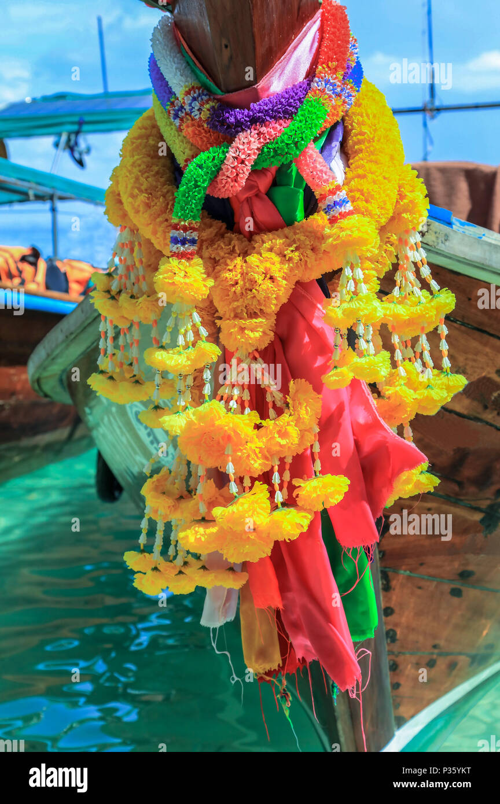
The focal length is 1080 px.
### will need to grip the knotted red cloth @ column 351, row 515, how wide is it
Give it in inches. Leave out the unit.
8.6

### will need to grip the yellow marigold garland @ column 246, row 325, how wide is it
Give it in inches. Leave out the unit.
19.3

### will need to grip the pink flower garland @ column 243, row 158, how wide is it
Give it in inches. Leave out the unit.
1.5

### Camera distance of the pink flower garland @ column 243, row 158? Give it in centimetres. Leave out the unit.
139.6

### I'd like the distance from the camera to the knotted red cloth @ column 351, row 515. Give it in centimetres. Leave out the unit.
149.4

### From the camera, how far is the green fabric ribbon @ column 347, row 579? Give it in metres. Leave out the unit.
1.567

